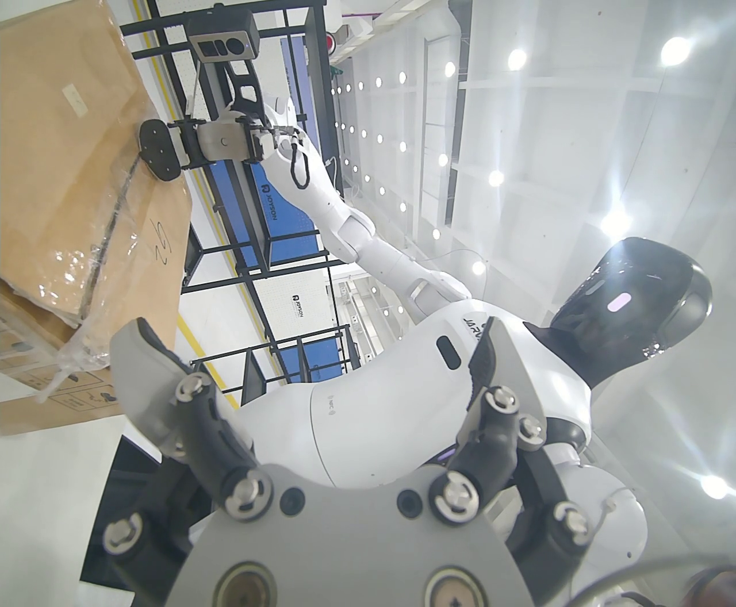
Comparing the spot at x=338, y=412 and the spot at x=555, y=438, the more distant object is the spot at x=338, y=412.
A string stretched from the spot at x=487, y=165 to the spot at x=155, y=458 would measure 198.1 inches.
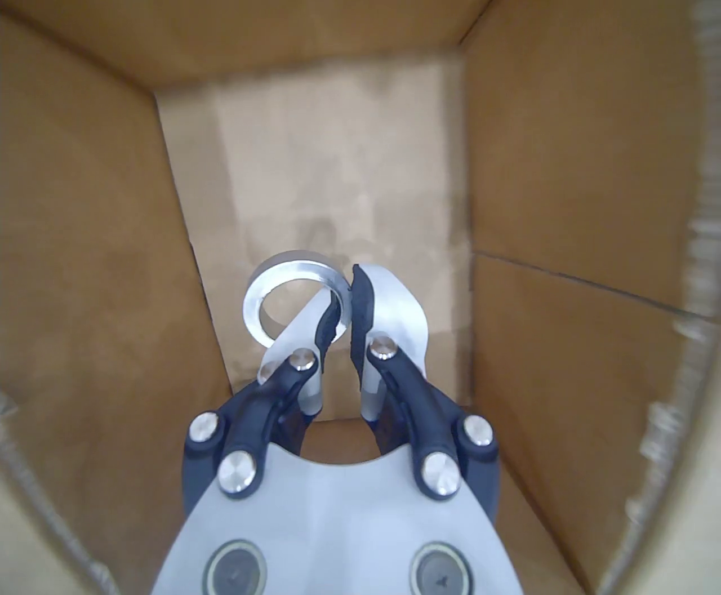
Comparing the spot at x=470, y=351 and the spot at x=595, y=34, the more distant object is the spot at x=470, y=351.
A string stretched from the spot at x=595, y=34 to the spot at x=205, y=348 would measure 10.9 inches.
